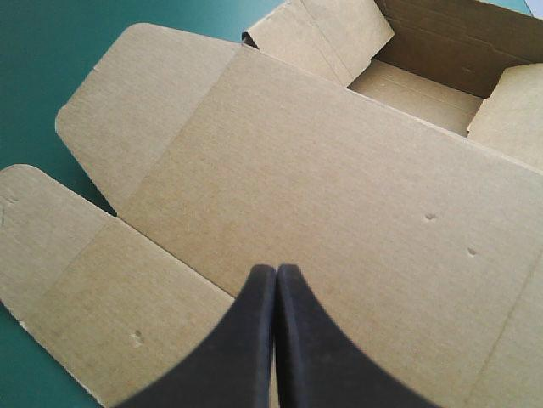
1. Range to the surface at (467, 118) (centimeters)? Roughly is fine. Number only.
46
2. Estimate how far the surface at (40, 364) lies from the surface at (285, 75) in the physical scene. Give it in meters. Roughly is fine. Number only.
0.28
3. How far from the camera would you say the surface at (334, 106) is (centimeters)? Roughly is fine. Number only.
33
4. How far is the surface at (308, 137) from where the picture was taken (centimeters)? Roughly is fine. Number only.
32
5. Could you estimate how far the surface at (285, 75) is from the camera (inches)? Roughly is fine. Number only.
14
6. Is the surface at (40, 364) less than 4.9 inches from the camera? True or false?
False.
